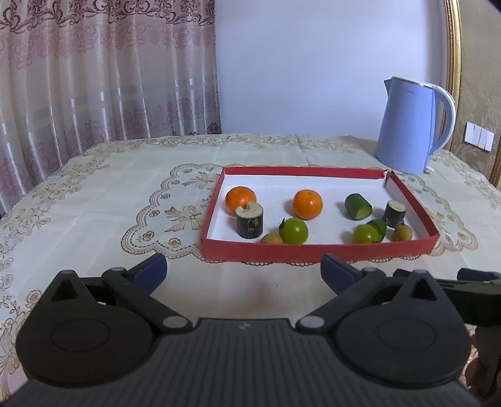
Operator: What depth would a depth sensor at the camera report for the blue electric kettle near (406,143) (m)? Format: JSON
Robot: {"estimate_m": 0.448}
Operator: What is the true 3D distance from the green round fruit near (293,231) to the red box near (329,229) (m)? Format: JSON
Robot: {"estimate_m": 0.074}
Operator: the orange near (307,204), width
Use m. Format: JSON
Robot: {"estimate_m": 0.042}
